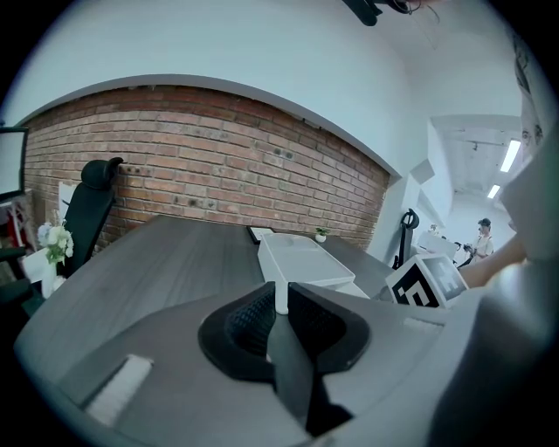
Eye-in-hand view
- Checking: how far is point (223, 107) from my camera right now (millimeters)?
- approximately 495mm
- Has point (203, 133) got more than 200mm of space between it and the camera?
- yes
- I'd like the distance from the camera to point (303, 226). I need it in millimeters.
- approximately 832mm
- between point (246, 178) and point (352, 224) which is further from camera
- point (352, 224)
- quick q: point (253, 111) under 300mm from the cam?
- no
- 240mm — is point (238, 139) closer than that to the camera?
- no
